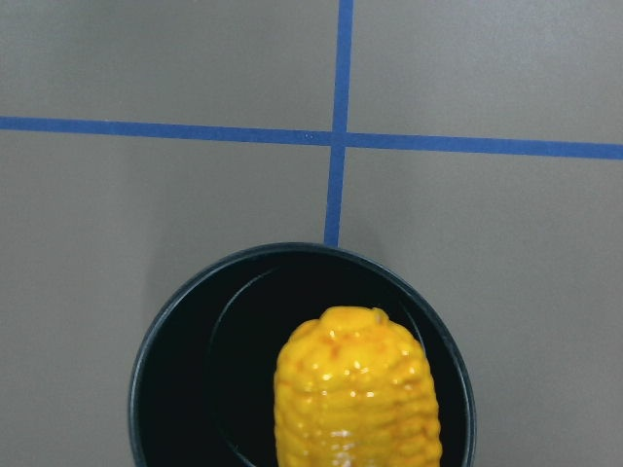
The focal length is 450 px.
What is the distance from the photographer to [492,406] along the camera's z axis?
29.5cm

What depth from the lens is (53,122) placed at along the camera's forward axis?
33.7cm

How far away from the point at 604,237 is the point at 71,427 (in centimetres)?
39.3

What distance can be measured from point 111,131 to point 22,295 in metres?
0.139

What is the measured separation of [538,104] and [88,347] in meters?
0.358

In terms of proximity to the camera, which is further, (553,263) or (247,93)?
(247,93)

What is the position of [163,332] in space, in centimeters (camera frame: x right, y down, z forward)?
(-7.8, 5.3, 23.5)

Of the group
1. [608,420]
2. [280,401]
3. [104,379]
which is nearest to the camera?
[280,401]

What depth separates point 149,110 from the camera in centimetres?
32.9

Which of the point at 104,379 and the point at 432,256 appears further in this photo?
the point at 104,379

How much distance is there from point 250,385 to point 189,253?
102 millimetres

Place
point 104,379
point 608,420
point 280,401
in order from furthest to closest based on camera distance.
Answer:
point 104,379
point 608,420
point 280,401

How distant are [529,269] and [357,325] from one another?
0.167 m

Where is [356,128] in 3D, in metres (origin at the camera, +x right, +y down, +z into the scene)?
(0.031, -0.071, 0.311)

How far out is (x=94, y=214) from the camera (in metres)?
0.331

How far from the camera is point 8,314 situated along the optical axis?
0.336 m

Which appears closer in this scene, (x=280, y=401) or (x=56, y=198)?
(x=280, y=401)

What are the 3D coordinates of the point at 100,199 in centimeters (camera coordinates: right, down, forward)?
(-15.5, -2.4, 33.1)

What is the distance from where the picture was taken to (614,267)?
0.946 feet

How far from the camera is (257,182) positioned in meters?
0.318

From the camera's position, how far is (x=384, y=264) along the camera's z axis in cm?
30.5

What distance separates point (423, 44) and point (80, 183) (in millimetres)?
267

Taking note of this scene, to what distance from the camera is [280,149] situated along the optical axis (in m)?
0.316
